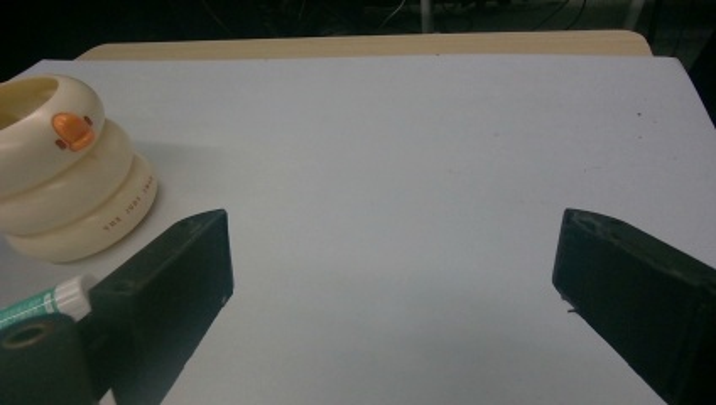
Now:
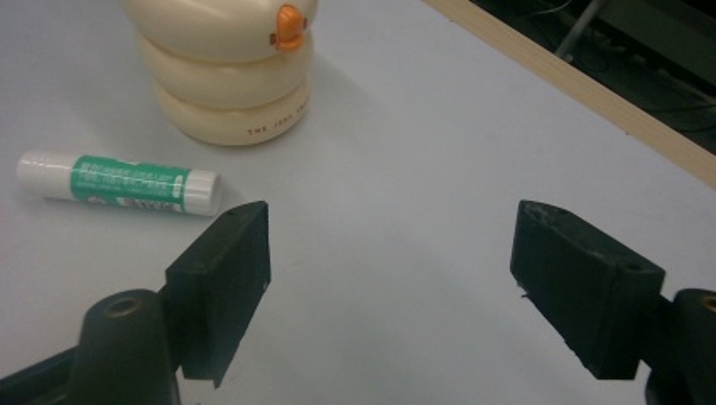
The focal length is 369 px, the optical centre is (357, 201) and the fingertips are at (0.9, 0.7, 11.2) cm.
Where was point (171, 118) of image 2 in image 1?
[37, 257]
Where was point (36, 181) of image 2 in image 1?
out of view
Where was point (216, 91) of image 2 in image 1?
[50, 210]
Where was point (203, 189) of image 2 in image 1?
[72, 293]
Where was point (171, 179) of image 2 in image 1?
[40, 301]
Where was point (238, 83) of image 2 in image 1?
[69, 193]
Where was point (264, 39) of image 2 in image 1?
[54, 147]
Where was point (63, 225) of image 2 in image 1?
out of view
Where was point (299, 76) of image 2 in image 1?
[125, 162]
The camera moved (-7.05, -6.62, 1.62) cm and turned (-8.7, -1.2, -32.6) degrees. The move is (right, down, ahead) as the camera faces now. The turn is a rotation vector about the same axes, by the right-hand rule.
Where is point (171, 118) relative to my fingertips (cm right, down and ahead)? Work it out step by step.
In image 1: (37, 257)
Lens distortion: small
With the camera's turn undone = (37, 257) rotated by (8.7, 1.2, 32.6) degrees = (78, 23)
Shift in y = 23 − 118 = -95 px
Pixels from centre = 23 − 201 = -178 px
Depth = (focal length × move down − pixels from centre × move ahead) / shift = (369 × (-6.62) − (-178) × 1.62) / (-95) = (-2442.78 − (-288.36)) / (-95) = -2154.42 / (-95) = 22.7 cm
Right of the camera = (x − centre x) × depth / focal length = (171 − 357) × 22.7 / 369 = -11.4 cm
Down from the camera = (y − centre y) × depth / focal length = (118 − 201) × 22.7 / 369 = -5.1 cm
Offset = (right, down, depth) − fingertips = (-11.4, -5.1, 22.7) − (0.9, 0.7, 11.2) = (-12.3, -5.8, 11.5) cm
Between the fingers? no
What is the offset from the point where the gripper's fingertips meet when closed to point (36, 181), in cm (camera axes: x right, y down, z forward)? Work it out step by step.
In image 1: out of view, so can't triangulate
Depth ≈ 18.8 cm
Right of the camera ≈ -16.6 cm
Down from the camera ≈ -1.1 cm
Offset = (right, down, depth) − fingertips = (-16.6, -1.1, 18.8) − (0.9, 0.7, 11.2) = (-17.5, -1.8, 7.6) cm
Between the fingers? no
